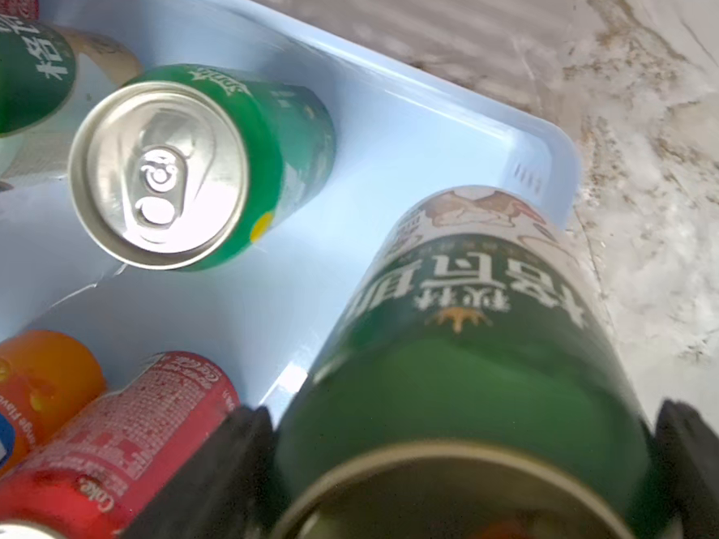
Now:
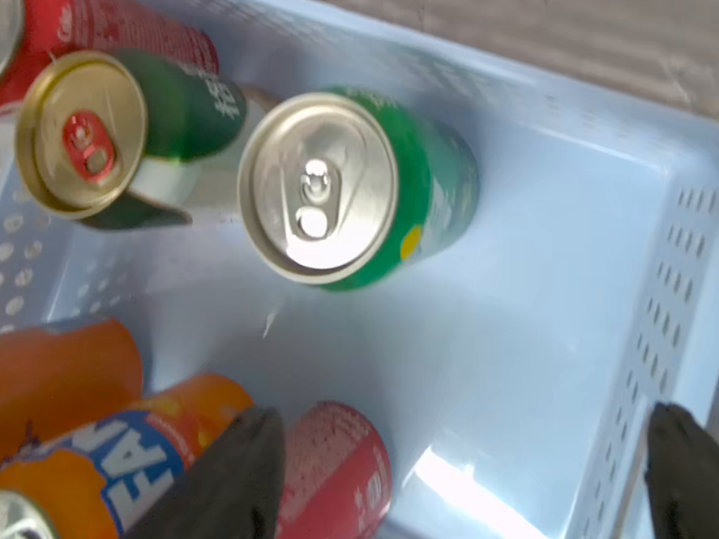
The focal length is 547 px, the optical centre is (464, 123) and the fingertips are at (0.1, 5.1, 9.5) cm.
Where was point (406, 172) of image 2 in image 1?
[257, 165]
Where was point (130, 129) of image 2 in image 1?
out of view
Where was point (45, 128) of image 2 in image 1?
out of view
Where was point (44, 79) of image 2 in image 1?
out of view
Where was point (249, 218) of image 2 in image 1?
[82, 202]
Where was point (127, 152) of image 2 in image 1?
out of view
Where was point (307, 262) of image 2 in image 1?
[150, 246]
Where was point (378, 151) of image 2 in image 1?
[228, 142]
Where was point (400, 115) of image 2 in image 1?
[251, 104]
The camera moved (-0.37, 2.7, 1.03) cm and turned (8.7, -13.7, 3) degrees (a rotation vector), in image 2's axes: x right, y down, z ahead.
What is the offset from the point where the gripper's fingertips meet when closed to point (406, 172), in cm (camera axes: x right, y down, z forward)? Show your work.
In image 1: (257, 165)
Lens distortion: small
Corrected for the turn = (257, 165) rotated by (-8.7, 13.7, -3) degrees = (398, 253)
Shift in y = 253 - 172 = 81 px
Pixels from centre = 253 - 123 = 130 px
Depth = (focal length * move down - pixels from centre * move ahead) / shift = (547 * 2.7 - 130 * 1.03) / 81 = (1476.9 - 133.9) / 81 = 1343 / 81 = 16.6 cm
Right of the camera = (x - centre x) * depth / focal length = (406 - 464) * 16.6 / 547 = -1.8 cm
Down from the camera = (y - centre y) * depth / focal length = (172 - 123) * 16.6 / 547 = 1.5 cm
From the fingertips = (right, down, depth) - fingertips = (-1.8, 1.5, 16.6) - (0.1, 5.1, 9.5) = (-1.9, -3.6, 7.1) cm
If I closed now, would that point be between the fingertips? no
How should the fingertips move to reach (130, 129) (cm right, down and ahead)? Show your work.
In image 1: out of view, so can't triangulate
Depth ~ 18.8 cm
Right of the camera = (x - centre x) * depth / focal length = (130 - 464) * 18.8 / 547 = -11.5 cm
Down from the camera = (y - centre y) * depth / focal length = (129 - 123) * 18.8 / 547 = 0.2 cm
From the fingertips = (right, down, depth) - fingertips = (-11.5, 0.2, 18.8) - (0.1, 5.1, 9.5) = (-11.6, -4.9, 9.3) cm
If I closed now, would that point be between the fingertips? no
